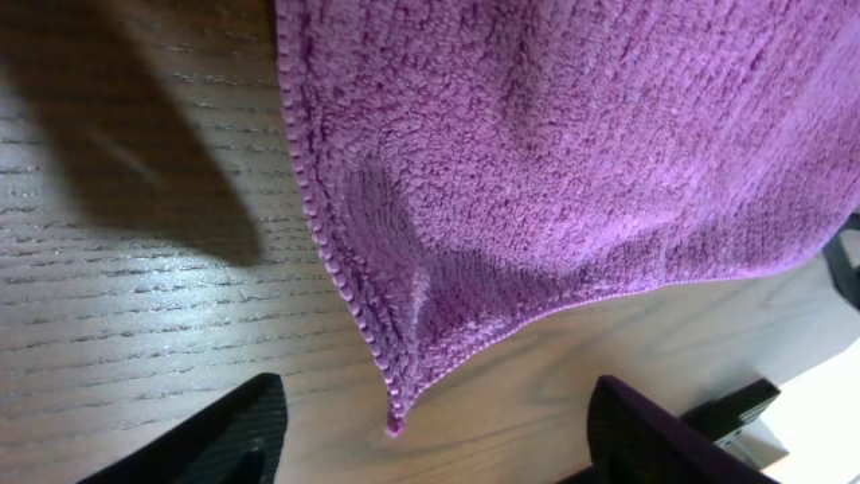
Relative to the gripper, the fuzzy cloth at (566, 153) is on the right.
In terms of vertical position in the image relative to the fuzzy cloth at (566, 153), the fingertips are further down.
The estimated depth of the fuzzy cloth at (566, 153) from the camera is 12.8 cm.
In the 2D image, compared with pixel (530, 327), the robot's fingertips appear lower.
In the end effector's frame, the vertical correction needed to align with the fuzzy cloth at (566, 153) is 3.9 cm up.
